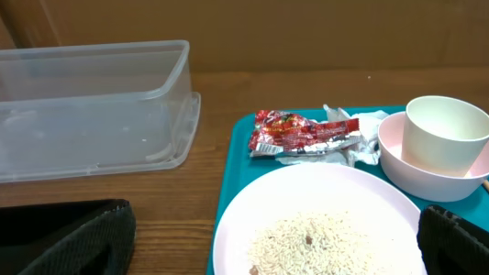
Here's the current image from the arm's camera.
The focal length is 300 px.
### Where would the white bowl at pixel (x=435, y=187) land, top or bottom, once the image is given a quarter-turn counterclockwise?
top

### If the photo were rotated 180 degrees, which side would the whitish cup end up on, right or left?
left

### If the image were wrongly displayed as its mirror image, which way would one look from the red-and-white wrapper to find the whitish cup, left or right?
left

